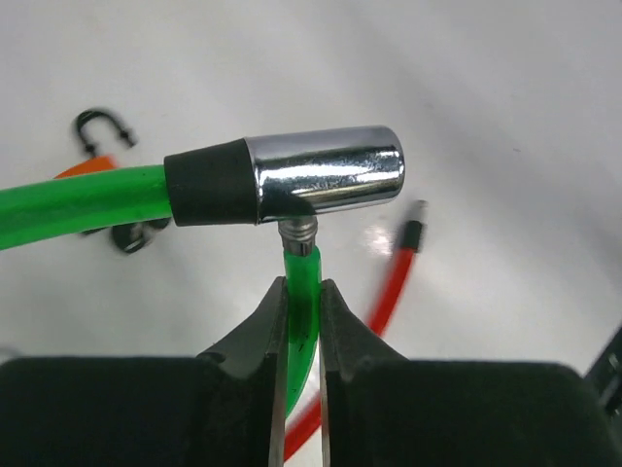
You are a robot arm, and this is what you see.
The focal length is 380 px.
**Question:** Estimate the camera's range to the spot at [394, 173].
A) 169 millimetres
B) 298 millimetres
C) 54 millimetres
D) 96 millimetres
**Answer:** D

**Question:** The spot at [522, 104] farther than the spot at [155, 264] by?
A) 128 millimetres
B) 63 millimetres
C) 90 millimetres
**Answer:** A

**Question:** Guess how far the spot at [438, 179] is from the lens.
A) 704 millimetres
B) 353 millimetres
**Answer:** B

**Question:** Distance of the spot at [536, 199] from the lens?
A) 584 millimetres
B) 380 millimetres
C) 247 millimetres
**Answer:** B

